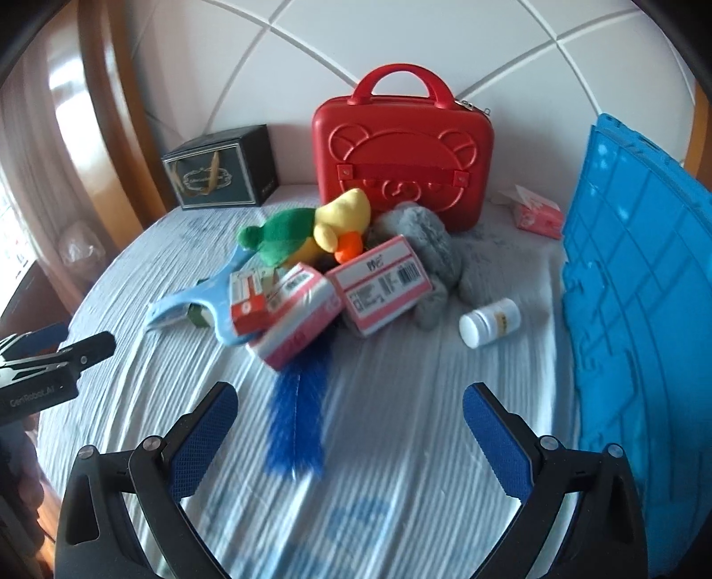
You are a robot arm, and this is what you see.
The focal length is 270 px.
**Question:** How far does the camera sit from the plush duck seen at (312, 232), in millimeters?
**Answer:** It's roughly 356 millimeters from the lens.

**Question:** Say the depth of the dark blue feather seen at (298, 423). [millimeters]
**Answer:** 260 millimeters from the camera.

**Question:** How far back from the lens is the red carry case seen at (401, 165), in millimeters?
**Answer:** About 361 millimeters from the camera.

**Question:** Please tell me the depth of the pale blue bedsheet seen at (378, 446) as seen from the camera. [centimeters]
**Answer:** The depth is 25.3 centimeters.

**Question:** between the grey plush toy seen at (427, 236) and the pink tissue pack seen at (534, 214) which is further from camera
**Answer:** Farther: the pink tissue pack

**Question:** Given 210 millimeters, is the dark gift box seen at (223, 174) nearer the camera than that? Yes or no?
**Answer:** no

